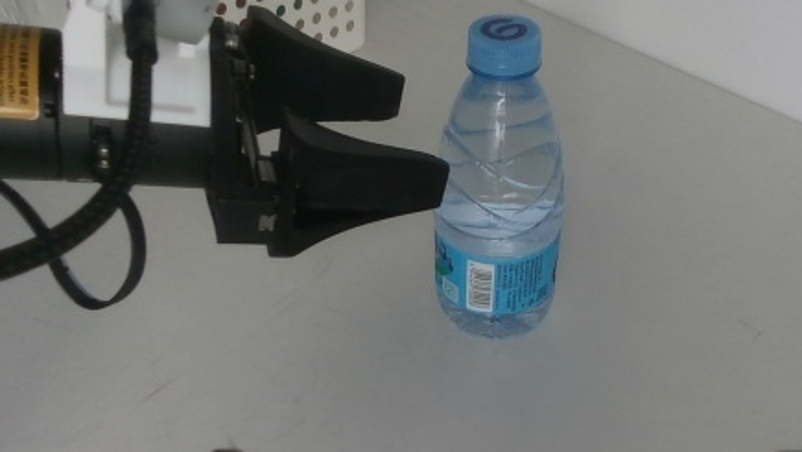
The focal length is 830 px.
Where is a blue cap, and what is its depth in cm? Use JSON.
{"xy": [504, 34], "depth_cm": 35.6}
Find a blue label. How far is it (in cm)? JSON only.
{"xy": [496, 286], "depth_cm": 42.5}
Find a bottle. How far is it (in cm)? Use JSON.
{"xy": [500, 213], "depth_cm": 39.6}
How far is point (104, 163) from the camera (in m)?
0.29
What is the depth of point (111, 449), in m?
0.40
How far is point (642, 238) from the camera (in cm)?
51.9
